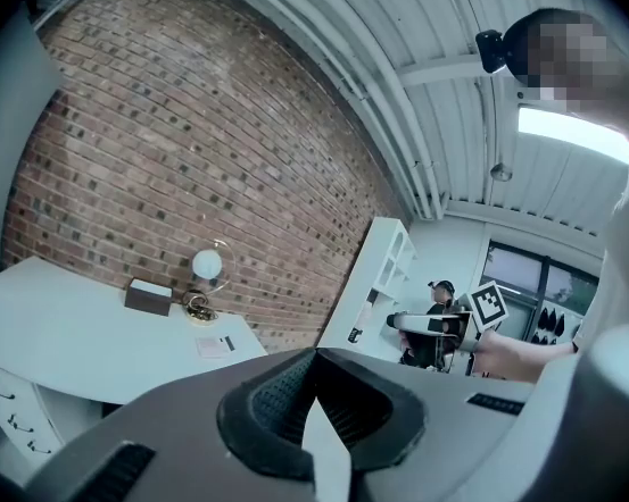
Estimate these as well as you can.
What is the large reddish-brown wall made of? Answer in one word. Brick
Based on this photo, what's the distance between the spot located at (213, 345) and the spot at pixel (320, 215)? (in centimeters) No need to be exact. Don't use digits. one hundred five centimetres
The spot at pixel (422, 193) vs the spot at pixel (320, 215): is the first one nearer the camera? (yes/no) no
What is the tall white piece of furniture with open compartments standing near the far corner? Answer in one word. Shelf
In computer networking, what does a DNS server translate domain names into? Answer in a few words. IP addresses
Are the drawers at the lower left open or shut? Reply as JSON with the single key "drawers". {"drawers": "shut"}
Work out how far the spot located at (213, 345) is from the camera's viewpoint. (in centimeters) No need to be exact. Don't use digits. fifty-nine centimetres
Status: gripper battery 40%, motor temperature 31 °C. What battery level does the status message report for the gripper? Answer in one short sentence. The gripper battery is at 40%.
